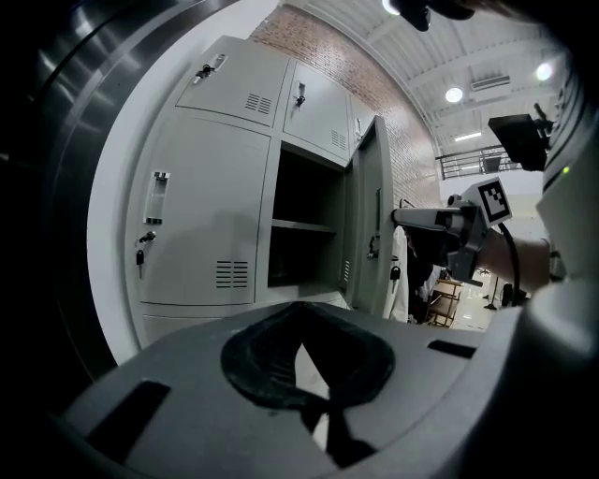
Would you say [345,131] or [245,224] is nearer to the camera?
[245,224]

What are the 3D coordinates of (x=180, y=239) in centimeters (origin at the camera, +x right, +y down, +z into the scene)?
(-23.9, 0.6, 23.0)

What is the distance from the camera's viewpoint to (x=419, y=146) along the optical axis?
2.465 metres

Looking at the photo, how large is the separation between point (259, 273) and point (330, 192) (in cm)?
38.4

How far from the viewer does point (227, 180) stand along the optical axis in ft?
0.896

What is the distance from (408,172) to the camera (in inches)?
71.98

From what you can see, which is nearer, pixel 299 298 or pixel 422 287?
pixel 299 298

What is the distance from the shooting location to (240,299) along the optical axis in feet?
0.953

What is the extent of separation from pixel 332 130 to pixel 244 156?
1.100 ft

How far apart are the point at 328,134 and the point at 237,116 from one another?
0.291 m

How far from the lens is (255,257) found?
0.308m

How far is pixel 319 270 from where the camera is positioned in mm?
537

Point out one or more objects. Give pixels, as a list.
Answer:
- open door (370,224)

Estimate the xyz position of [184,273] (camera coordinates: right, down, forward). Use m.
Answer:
(-0.234, 0.074, 0.234)

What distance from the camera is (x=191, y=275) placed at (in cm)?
24.1

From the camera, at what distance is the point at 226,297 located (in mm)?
275

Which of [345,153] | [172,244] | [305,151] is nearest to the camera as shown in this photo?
[172,244]

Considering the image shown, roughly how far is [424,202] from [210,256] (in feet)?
11.332
